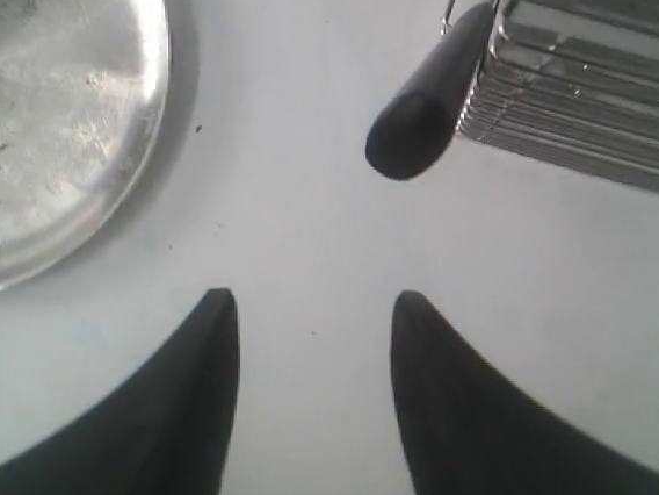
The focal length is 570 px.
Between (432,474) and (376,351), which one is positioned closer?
(432,474)

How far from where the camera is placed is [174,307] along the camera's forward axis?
0.327 m

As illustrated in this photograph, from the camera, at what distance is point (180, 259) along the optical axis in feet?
1.075

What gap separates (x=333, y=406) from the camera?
0.317 m

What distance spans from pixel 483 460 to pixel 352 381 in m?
0.256

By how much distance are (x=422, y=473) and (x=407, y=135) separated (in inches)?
2.53

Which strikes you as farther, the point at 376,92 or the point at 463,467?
the point at 376,92

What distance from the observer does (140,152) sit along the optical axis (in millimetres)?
328

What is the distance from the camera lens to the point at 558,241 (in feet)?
1.034

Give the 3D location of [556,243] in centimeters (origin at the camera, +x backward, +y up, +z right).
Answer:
(-31.5, 0.3, 12.2)

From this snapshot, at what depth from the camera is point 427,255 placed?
0.318 m

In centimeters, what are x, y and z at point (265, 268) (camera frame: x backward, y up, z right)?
(-32.4, -1.2, -3.6)

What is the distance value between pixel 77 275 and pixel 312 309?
0.456 feet

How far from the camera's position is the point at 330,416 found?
317mm

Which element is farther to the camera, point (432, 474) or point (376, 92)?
point (376, 92)

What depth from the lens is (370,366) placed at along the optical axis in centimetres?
31.7

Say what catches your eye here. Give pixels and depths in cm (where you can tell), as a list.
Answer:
- knife (427,106): 11.7 cm
- holder (592,88)

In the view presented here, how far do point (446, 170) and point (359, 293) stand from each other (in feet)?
0.277
